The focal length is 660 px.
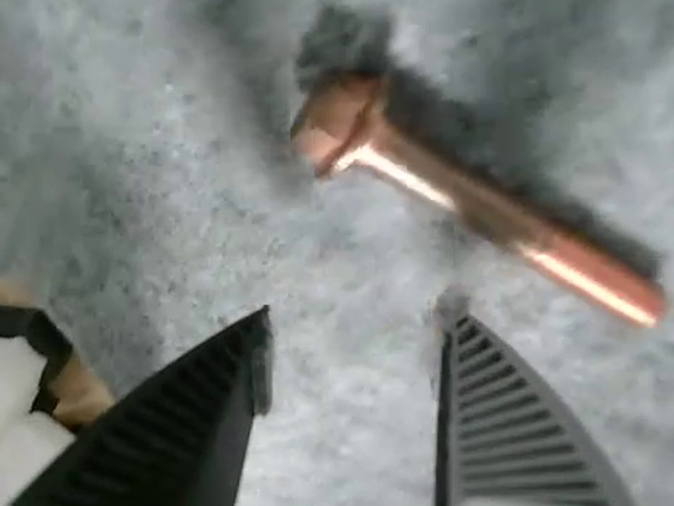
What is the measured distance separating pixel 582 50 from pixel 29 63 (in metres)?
0.097

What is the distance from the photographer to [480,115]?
11.4 cm

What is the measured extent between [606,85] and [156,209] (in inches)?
3.41

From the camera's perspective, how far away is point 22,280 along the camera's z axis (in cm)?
15.4

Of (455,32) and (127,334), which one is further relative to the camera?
(127,334)

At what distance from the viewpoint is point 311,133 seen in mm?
109

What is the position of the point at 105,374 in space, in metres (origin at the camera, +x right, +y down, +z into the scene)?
(-0.060, 0.031, 0.169)

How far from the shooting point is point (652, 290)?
125mm

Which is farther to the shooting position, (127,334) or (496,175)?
(127,334)

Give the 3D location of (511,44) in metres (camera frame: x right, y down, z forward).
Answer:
(0.028, -0.033, 0.107)

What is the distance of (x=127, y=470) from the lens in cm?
9.0

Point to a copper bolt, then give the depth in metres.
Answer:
[466, 200], 0.117 metres

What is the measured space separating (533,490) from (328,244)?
0.214ft

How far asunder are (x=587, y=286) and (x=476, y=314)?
0.024 meters

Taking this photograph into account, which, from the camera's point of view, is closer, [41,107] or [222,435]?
[222,435]

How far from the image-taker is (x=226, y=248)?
0.454 ft

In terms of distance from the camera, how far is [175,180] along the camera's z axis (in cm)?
13.0

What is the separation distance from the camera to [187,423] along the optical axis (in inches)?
3.99
